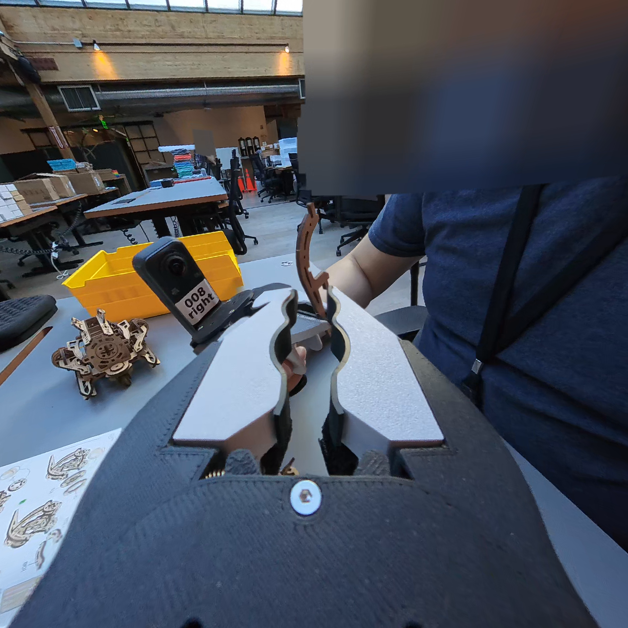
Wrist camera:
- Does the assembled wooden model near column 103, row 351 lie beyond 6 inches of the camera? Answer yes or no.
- yes
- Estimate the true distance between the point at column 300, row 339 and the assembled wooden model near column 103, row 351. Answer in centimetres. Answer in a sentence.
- The actual distance between the point at column 300, row 339 and the assembled wooden model near column 103, row 351 is close to 32.7 centimetres.
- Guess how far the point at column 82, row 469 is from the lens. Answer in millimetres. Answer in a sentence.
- The camera sees the point at column 82, row 469 at a depth of 267 millimetres.
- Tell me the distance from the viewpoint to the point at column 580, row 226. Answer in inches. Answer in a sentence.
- In this image, the depth of the point at column 580, row 226 is roughly 7.7 inches.
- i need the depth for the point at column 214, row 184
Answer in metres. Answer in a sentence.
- The point at column 214, row 184 is at a depth of 2.338 metres.
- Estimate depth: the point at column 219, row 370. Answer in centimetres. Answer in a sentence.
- The range from the camera to the point at column 219, row 370 is 8.3 centimetres.
